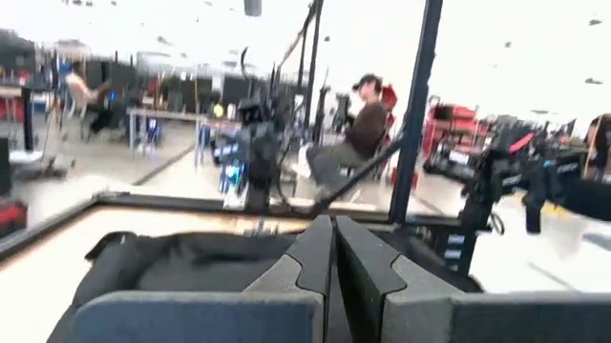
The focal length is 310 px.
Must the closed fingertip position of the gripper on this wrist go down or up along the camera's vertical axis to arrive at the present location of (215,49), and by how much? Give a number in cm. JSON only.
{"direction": "up", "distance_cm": 146.2}

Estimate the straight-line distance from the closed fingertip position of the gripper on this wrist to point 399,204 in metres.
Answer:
0.66

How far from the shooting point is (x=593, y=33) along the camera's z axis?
10.766 ft

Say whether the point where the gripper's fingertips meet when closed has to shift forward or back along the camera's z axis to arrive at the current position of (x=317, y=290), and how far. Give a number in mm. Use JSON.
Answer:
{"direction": "back", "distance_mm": 52}

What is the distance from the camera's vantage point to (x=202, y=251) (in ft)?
1.23

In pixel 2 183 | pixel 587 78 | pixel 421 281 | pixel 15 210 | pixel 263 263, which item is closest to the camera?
pixel 421 281

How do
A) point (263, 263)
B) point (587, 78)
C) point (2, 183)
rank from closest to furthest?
point (263, 263) < point (2, 183) < point (587, 78)

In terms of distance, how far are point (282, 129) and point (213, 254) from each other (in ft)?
0.98

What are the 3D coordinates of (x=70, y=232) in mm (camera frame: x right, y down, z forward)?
(-399, 99, 513)

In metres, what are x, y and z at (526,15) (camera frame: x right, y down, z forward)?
(2.412, -1.749, 3.368)

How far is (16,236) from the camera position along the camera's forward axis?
0.48m

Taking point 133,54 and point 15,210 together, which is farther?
point 133,54

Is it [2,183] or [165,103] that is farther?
[165,103]

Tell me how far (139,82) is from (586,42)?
16.667 feet

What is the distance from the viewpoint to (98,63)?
3615 mm

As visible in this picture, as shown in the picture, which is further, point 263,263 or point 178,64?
point 178,64

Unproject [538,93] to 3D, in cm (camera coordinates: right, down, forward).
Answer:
(265.5, -92.3, 351.0)

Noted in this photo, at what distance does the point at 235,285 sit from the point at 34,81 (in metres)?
4.45

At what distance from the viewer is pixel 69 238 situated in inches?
19.38

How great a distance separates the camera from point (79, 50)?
354.3 centimetres

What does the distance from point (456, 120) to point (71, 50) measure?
451.8cm

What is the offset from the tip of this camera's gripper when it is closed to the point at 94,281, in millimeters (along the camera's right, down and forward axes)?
(-187, 70, 144)

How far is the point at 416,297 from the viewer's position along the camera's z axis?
5.0 centimetres

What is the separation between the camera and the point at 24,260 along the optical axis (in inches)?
16.56

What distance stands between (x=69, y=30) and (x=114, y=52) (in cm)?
50.5

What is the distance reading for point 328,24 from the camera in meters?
3.31

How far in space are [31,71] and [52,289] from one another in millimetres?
4245
